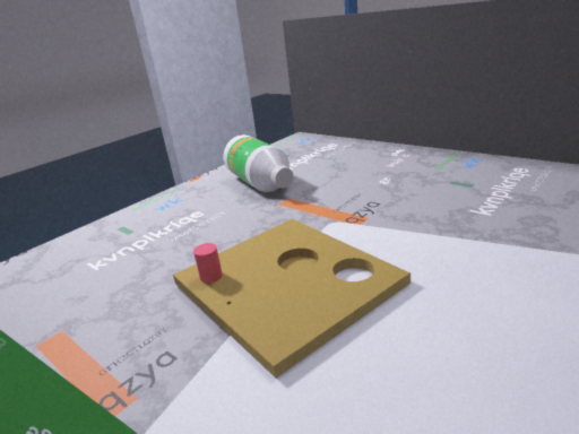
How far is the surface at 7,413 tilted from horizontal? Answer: 61°
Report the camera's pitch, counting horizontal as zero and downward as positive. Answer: 26°
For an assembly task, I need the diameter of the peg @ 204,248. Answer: 23 millimetres
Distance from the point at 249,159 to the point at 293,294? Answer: 287 millimetres
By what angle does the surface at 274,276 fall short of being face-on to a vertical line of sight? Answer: 0°
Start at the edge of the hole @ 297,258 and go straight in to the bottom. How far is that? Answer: 11 millimetres
